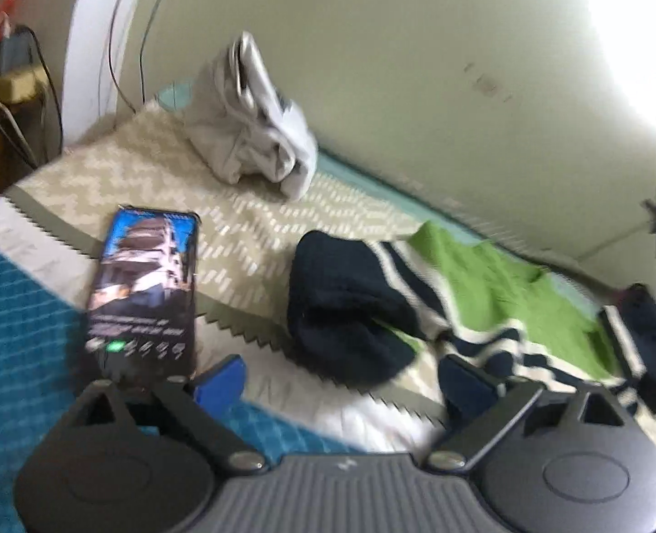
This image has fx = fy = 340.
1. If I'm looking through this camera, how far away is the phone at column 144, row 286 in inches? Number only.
8.4
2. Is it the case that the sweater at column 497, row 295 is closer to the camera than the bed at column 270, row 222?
No.
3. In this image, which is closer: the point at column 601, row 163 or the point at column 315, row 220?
point at column 315, row 220
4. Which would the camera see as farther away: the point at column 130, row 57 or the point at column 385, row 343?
point at column 130, row 57
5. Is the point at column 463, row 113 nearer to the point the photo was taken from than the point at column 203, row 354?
No.
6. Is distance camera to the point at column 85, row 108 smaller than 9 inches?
No.
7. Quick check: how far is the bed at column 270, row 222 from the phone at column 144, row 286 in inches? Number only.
5.6
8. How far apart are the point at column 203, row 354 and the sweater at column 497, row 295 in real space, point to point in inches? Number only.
13.5
